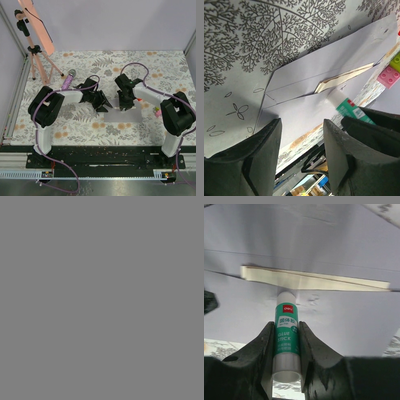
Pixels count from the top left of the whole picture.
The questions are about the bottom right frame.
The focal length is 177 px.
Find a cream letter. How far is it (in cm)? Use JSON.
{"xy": [317, 280], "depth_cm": 15.5}
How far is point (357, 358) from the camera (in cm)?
3.4
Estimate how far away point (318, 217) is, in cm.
12.5
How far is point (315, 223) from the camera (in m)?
0.127
